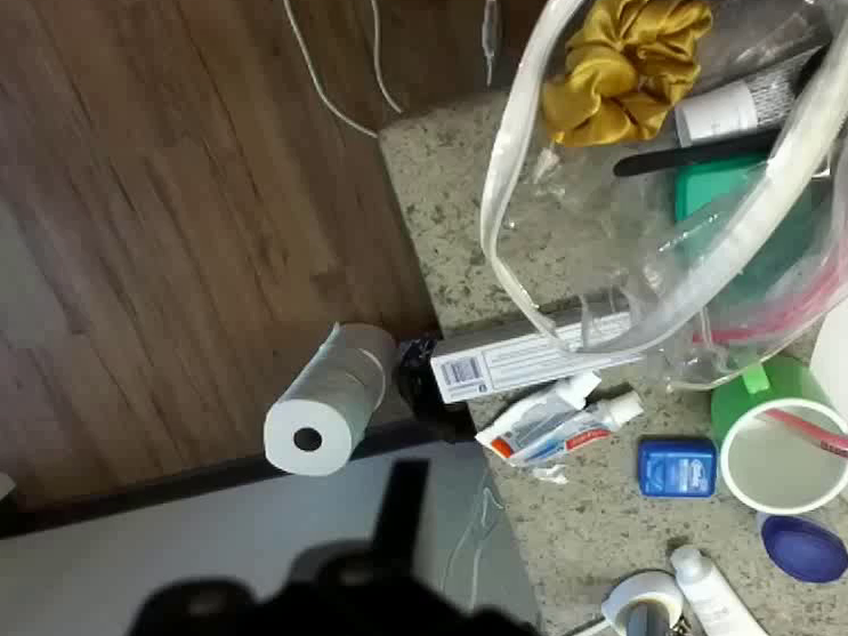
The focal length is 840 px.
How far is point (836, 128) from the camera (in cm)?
31.8
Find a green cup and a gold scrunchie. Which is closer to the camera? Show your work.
Green cup: pixel (783, 475), depth ≈ 50.6 cm
Gold scrunchie: pixel (631, 66), depth ≈ 40.8 cm
Depths: 40.8 < 50.6
Closer to the camera: gold scrunchie
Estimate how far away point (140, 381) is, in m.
1.58
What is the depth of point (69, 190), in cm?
141.2
